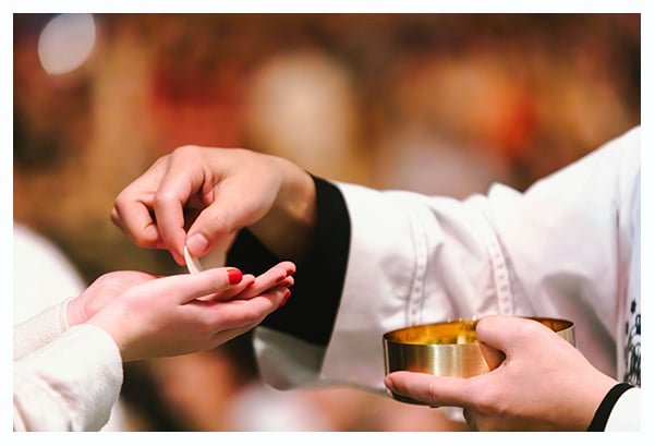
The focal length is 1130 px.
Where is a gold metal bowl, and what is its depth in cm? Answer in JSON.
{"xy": [448, 348], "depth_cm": 82.2}
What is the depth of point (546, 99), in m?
1.022
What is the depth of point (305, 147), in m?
1.013
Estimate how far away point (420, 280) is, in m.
1.009
